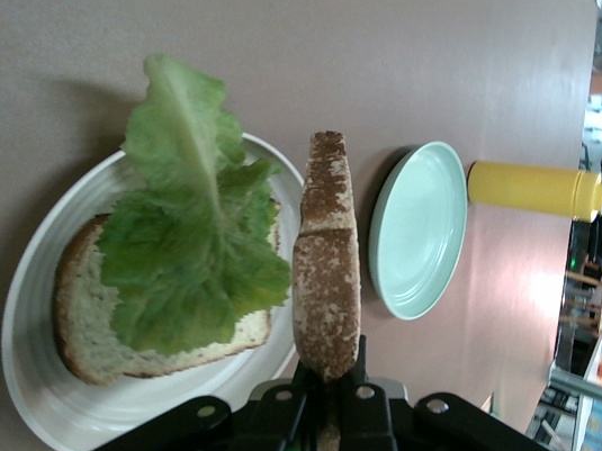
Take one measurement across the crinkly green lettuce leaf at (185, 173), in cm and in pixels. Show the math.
True span ≈ 12.7 cm
Edges: (175, 60), (201, 346)
Span in pixels = √((201 - 175)² + (346 - 60)²) = 287 px
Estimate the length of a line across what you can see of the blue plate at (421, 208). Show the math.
True span ≈ 19.9 cm
Edges: (396, 315), (439, 142)
Span in pixels = √((439 - 396)² + (315 - 142)²) = 178 px
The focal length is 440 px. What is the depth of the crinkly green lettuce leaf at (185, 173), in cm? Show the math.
Distance from the camera = focal length · true span / span in pixels = 440 · 12.7 / 287 = 19.5 cm
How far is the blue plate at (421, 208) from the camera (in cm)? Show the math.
Distance from the camera = focal length · true span / span in pixels = 440 · 19.9 / 178 = 49.2 cm
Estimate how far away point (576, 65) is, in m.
1.141
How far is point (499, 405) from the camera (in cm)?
94.7
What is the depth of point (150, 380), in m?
0.262
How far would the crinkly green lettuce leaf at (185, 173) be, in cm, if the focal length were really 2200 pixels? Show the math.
Distance from the camera = focal length · true span / span in pixels = 2200 · 12.7 / 287 = 97.4 cm
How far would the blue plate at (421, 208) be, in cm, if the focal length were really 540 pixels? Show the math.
Distance from the camera = focal length · true span / span in pixels = 540 · 19.9 / 178 = 60.4 cm
